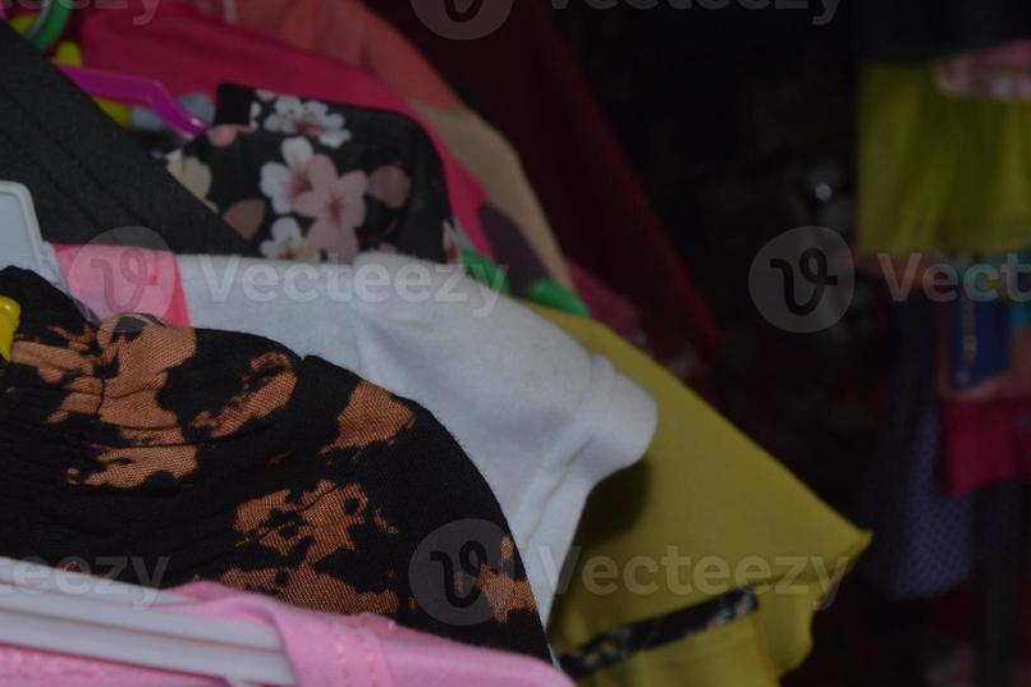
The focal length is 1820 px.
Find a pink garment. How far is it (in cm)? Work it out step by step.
Pixel: (255, 67)
Edge pixels: (82, 14), (485, 191)
Apparent size = √((485 - 82)² + (191 - 14)²) = 440 px
Real size ≈ 22.5 cm
Distance = focal length × real size / apparent size = 1820 × 22.5 / 440 = 93.1 cm
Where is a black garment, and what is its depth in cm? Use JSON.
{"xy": [179, 466], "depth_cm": 57.2}
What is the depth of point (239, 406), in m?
0.57
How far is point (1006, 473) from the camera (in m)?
1.64
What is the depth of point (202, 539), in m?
0.59
